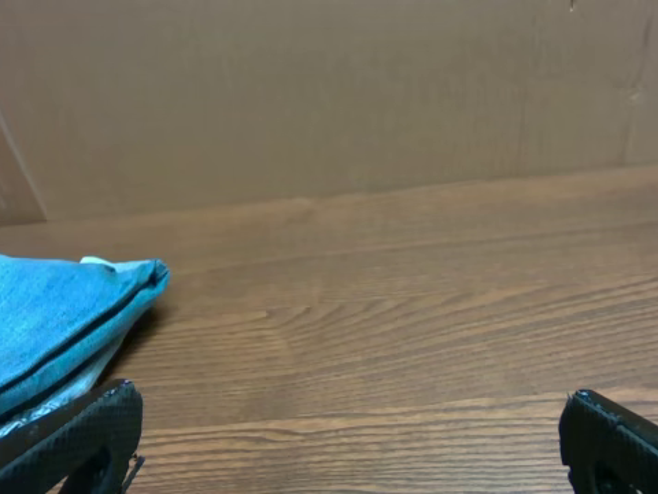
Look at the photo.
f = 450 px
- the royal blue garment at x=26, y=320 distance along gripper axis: 19.9 cm.
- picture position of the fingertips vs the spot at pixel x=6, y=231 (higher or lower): Lower.
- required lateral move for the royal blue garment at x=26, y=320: Left.
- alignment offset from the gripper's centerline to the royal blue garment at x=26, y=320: Left: 24.4 cm, down: 12.0 cm.
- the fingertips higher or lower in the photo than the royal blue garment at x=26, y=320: Lower.
